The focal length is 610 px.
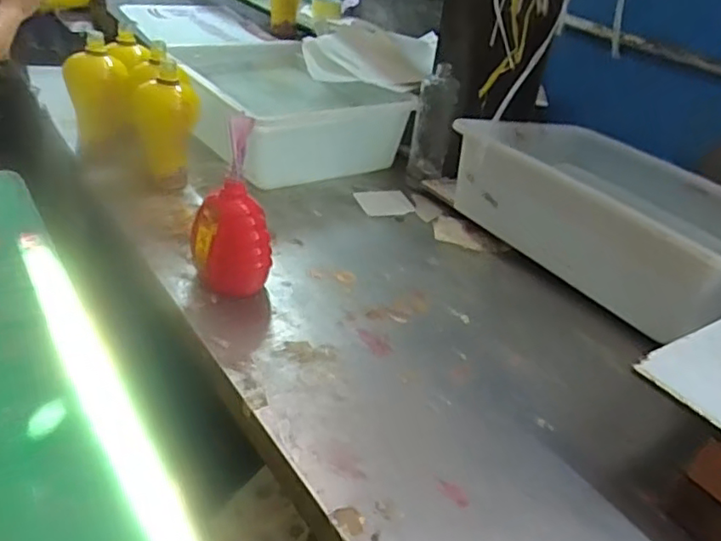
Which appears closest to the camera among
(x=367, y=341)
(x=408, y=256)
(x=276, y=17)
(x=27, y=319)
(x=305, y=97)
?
(x=27, y=319)

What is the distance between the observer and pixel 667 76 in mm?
1220

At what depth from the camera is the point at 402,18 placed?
5.837 ft

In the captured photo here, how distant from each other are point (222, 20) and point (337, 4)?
344 mm

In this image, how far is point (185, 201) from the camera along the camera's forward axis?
105.7cm

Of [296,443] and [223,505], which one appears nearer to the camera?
[296,443]

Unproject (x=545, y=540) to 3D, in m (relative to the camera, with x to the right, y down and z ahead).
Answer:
(0.173, 0.253, 0.571)

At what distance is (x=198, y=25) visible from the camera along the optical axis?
163.8 centimetres

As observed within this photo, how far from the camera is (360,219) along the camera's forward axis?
42.80 inches

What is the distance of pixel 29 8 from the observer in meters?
1.490

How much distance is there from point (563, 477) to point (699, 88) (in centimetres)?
89.1

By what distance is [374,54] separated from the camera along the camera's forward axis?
1.384 m

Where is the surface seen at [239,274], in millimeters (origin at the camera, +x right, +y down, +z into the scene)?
(-161, 5, 813)

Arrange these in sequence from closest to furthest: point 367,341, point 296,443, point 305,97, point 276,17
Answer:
1. point 296,443
2. point 367,341
3. point 305,97
4. point 276,17

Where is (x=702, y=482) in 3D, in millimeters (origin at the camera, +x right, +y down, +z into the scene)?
(325, 201, 578)

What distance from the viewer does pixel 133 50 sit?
119.1cm

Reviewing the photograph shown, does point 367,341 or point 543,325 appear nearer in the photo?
point 367,341

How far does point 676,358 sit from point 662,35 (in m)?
0.786

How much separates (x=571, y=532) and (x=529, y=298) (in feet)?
1.311

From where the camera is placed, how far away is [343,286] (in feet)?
2.934

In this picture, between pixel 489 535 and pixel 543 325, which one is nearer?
pixel 489 535

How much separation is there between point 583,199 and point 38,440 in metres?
0.712

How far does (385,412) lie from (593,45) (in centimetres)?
101.4
